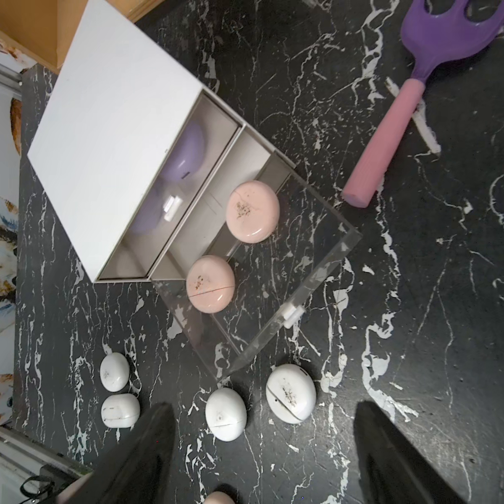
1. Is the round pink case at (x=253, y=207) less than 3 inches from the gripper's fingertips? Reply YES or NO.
NO
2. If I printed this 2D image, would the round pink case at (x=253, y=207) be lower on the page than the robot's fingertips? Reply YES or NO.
NO
